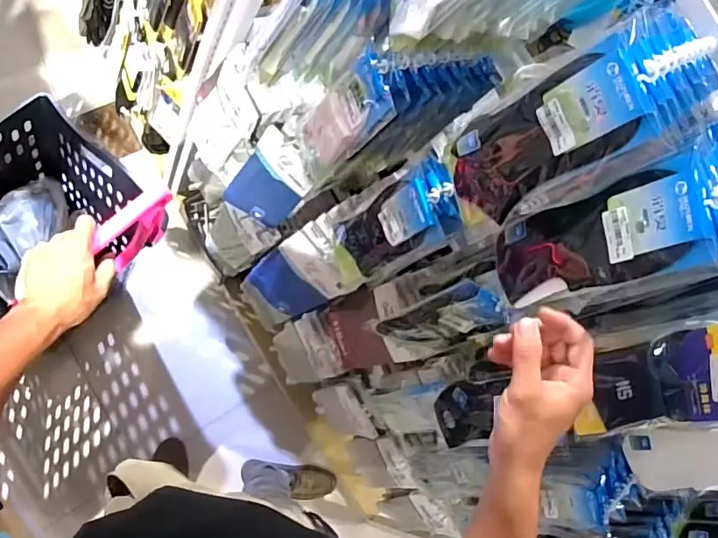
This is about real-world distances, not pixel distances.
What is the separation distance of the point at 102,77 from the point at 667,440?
1.825 metres

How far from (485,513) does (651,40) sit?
1.412 ft

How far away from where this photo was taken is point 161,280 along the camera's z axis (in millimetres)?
1551

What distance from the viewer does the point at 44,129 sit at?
1.064 m

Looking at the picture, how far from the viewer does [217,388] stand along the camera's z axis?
153.8cm

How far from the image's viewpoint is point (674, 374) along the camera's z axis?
1.457ft

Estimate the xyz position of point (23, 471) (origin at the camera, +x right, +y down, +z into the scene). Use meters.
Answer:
(-0.983, 0.558, 1.247)

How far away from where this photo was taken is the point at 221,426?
153.5 centimetres

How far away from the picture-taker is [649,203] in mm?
386

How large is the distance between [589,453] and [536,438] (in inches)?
13.82

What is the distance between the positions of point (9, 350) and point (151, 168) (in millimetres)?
1329

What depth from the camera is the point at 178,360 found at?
147.6 cm

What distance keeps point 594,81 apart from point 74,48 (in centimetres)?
191.0

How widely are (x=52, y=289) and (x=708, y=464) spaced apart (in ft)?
2.254

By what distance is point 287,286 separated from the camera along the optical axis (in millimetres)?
950

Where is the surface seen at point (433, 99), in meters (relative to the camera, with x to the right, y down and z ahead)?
(0.091, -0.214, 0.645)

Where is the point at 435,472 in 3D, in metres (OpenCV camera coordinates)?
(0.148, 0.398, 0.992)

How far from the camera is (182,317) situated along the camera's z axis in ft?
5.053
